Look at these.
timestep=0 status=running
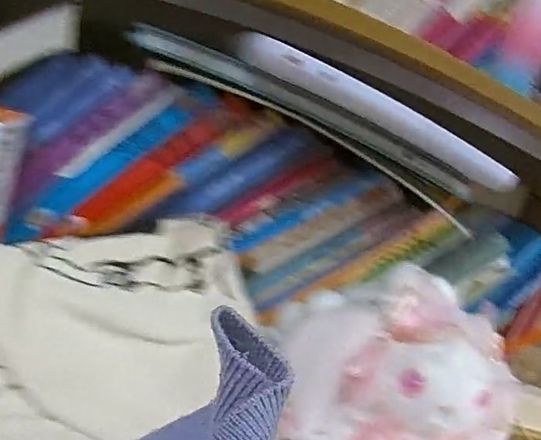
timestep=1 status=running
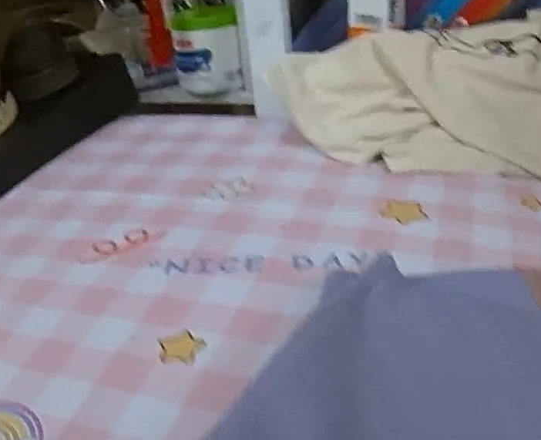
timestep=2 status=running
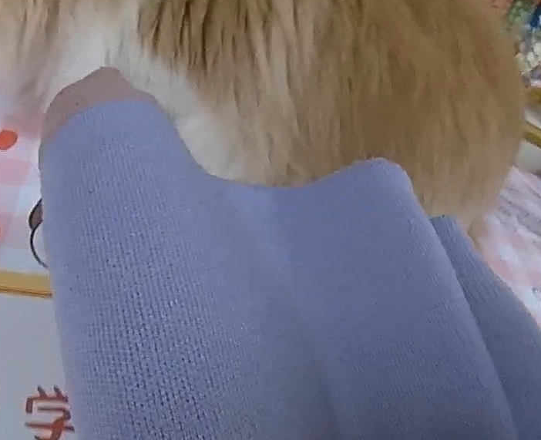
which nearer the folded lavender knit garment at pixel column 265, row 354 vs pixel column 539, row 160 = folded lavender knit garment at pixel column 265, row 354
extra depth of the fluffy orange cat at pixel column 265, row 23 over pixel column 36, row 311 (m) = 0.043
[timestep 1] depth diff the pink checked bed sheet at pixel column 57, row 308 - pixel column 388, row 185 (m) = -0.112
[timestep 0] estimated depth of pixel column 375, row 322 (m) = 0.398
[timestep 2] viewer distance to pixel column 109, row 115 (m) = 0.169
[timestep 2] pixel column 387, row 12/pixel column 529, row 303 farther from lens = pixel column 529, row 303
